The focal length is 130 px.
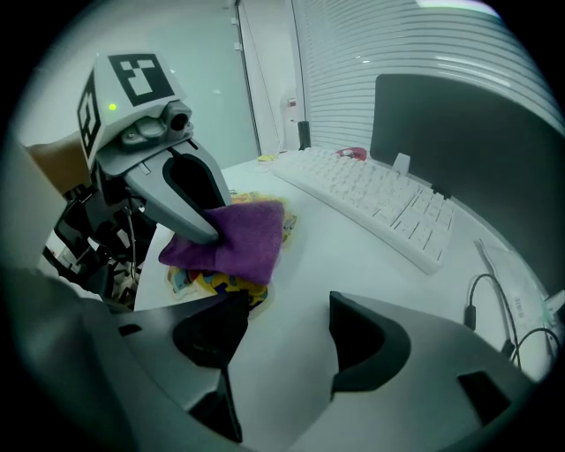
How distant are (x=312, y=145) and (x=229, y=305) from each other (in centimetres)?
72.1

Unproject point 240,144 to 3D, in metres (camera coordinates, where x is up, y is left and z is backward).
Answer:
(0.904, 0.471, -1.290)

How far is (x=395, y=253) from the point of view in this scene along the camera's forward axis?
12.2 centimetres

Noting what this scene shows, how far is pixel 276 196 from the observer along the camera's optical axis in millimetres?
240

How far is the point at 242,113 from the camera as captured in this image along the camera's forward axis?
109.7 cm

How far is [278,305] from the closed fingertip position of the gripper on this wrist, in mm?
15

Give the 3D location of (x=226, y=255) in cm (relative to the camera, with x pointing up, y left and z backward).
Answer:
(-2.7, 5.2, -11.5)

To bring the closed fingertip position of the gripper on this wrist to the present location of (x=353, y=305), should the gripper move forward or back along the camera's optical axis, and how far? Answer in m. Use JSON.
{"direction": "back", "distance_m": 0.044}

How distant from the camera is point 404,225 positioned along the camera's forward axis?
121 millimetres

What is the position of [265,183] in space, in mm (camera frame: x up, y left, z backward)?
(99, 41, -294)

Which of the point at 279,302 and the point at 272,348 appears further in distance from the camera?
the point at 279,302

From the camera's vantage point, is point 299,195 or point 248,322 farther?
point 299,195

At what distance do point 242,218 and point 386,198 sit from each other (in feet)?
0.60

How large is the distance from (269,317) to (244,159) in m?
1.62

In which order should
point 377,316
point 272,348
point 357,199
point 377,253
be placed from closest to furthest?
point 377,316 → point 272,348 → point 377,253 → point 357,199

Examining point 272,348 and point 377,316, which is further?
point 272,348

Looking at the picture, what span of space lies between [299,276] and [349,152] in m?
0.36

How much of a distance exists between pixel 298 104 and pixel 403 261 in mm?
742

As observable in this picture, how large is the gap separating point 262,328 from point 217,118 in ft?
5.38

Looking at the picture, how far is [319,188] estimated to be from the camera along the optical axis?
205mm

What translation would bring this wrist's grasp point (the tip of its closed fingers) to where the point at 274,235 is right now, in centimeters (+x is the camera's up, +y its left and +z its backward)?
(4.5, 0.1, -1.2)

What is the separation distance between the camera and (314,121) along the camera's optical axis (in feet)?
1.67

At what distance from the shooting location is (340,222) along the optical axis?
0.557ft

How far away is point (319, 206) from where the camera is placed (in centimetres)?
20.2

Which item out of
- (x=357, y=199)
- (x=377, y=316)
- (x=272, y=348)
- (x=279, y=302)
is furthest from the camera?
(x=357, y=199)

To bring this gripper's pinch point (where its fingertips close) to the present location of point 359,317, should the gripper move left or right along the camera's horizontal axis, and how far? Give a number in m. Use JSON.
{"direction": "right", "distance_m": 0.045}

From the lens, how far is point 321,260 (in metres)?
0.13
